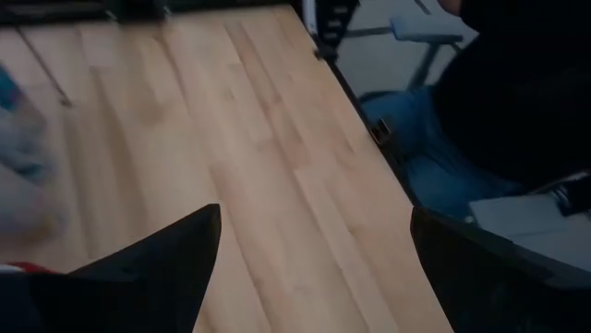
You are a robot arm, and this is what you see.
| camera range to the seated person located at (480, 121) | 798 millimeters |
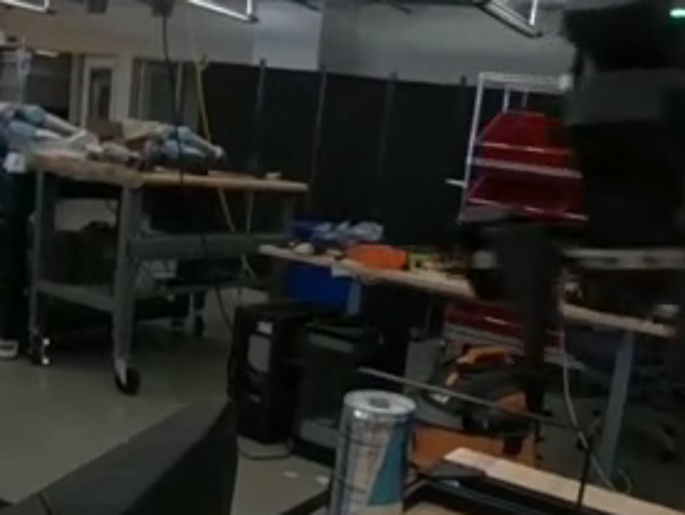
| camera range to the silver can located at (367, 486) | 563 millimeters |
